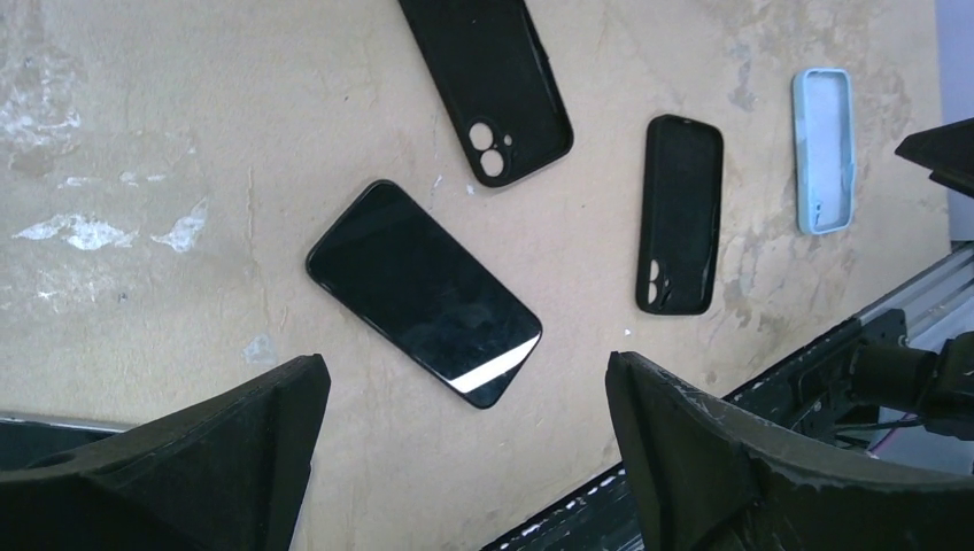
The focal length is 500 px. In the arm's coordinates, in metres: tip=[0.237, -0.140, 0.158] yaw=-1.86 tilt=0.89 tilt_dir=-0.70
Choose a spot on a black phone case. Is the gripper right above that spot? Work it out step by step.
Black phone case: at (474, 35)
Where the gripper would land: (364, 316)
Error right in the image ≈ 0.067 m
Error up in the image ≈ 0.169 m
Image right, in the arm's axes = (cos(yaw), sin(yaw)) = (cos(-1.86), sin(-1.86)) = (-0.285, -0.958)
Image up, in the arm's axes = (-sin(yaw), cos(yaw)) = (0.958, -0.285)
Move = error right × image right + error up × image up = 0.067 × (-0.285, -0.958) + 0.169 × (0.958, -0.285) = (0.143, -0.112) m
Target = tip + move = (0.237, -0.140) + (0.143, -0.112) = (0.380, -0.252) m
Distance to move = √(0.143² + (-0.112)²) = 0.182 m
Lined up (within 0.02 m)? 0.182 ≥ 0.02, so no
